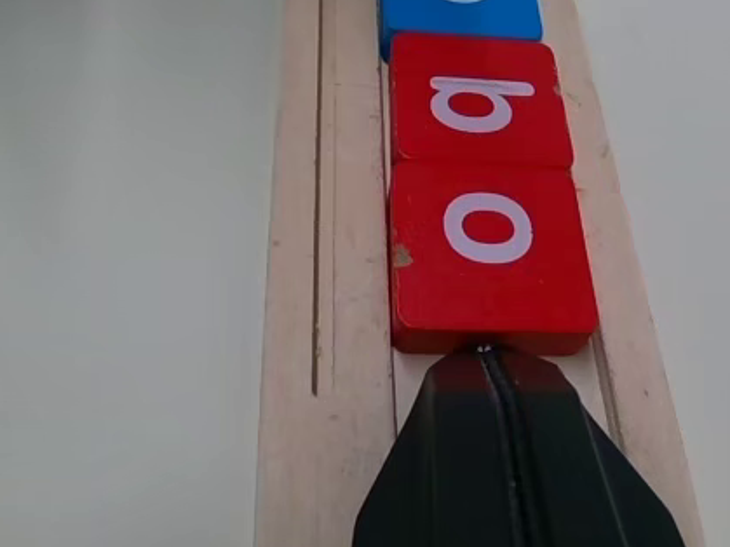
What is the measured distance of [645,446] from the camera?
9.9 cm

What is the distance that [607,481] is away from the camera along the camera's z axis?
0.065 metres

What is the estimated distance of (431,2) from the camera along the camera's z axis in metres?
0.137

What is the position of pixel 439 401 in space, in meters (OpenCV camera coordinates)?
(0.008, 0.014, 0.076)

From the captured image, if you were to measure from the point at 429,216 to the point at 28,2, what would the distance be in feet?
0.330

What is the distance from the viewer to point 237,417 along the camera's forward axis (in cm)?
10.5

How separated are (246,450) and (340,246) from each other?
0.035 metres

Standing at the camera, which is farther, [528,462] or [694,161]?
[694,161]

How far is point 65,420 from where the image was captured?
10.5 cm

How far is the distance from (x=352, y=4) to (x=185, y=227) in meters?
0.059

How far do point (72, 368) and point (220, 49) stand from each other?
0.235ft

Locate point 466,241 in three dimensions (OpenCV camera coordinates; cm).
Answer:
(1.6, -0.5, 10.7)

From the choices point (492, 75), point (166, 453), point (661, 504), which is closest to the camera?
point (661, 504)

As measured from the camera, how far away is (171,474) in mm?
101

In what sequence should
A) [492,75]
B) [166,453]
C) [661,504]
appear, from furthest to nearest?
[492,75] > [166,453] > [661,504]

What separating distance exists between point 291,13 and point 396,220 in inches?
2.28

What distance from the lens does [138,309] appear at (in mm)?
114

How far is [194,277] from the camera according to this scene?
0.117 meters

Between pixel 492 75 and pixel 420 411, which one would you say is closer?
pixel 420 411

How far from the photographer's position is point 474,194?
0.113m

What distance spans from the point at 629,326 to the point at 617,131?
0.050 metres

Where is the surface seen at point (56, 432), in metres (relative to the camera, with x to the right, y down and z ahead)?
(-0.046, 0.024, 0.104)
